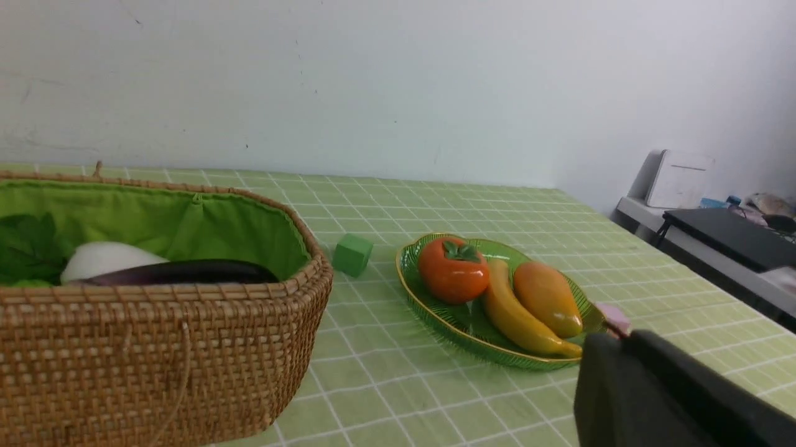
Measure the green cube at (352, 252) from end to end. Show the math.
Physical size ≈ 4.3 cm
Edges: (344, 273), (359, 236)
Apparent size = sqrt((359 - 344)^2 + (273 - 236)^2) = 40 px
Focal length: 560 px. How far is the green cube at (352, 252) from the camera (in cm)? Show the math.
Distance from the camera = focal length * physical size / apparent size = 560 * 4.3 / 40 = 60.2 cm
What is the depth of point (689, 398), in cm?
8.9
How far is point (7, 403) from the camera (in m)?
0.296
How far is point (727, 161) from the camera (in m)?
1.410
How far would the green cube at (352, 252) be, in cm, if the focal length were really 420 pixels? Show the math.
Distance from the camera = focal length * physical size / apparent size = 420 * 4.3 / 40 = 45.1 cm
